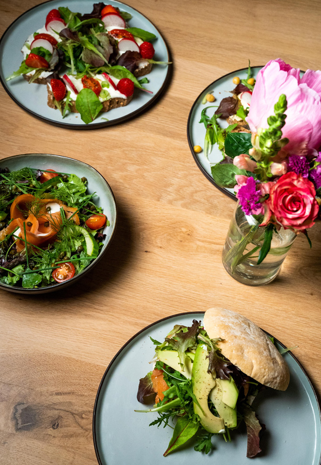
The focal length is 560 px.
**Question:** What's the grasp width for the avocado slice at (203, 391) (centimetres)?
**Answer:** 2.6 cm, roughly.

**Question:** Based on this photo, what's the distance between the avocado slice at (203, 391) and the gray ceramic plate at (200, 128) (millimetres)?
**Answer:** Around 402 mm.

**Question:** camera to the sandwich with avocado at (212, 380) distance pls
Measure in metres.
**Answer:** Estimated at 0.632 m.

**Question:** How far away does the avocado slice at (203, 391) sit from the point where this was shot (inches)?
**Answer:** It's roughly 24.9 in from the lens.

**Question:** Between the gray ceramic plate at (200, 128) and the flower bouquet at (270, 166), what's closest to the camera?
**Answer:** The closer one is the flower bouquet.

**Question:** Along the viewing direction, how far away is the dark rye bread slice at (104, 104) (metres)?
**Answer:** The dark rye bread slice at (104, 104) sits about 0.851 m away.

